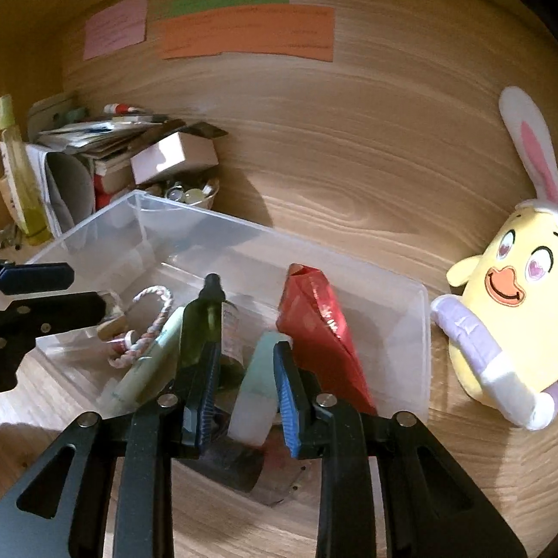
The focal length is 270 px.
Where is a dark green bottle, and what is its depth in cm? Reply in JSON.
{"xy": [210, 318], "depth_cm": 16.3}
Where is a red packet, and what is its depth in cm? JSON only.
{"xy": [311, 316], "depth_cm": 15.9}
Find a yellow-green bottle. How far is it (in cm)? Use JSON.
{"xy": [32, 229], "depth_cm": 27.9}
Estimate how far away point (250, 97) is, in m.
0.233
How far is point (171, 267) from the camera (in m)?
0.262
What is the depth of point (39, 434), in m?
0.128
